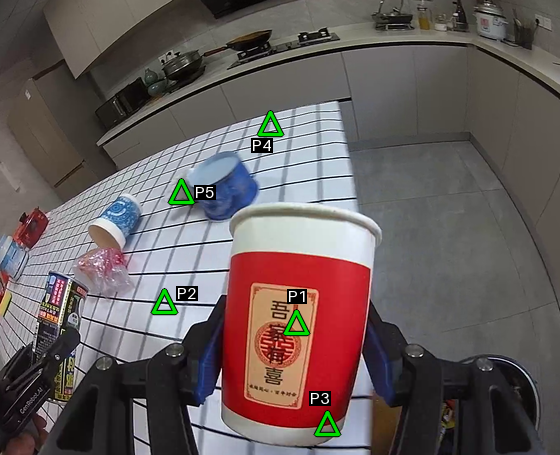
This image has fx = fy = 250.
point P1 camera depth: 7.3 cm
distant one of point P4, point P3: point P4
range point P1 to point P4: 43.2 cm
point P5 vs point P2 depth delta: 7.4 cm
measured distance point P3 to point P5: 31.9 cm
